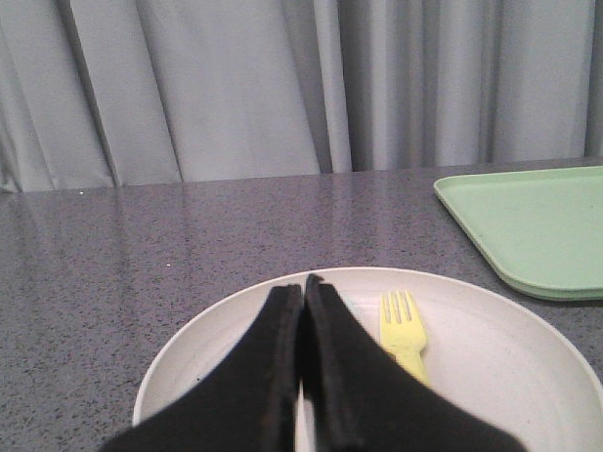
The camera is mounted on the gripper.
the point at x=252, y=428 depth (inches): 2.5
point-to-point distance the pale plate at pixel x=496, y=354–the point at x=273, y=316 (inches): 7.8
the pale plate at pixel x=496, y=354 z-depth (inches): 10.2
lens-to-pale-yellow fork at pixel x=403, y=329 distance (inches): 11.0
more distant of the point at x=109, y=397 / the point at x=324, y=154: point at x=324, y=154
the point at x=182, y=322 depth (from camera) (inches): 12.8
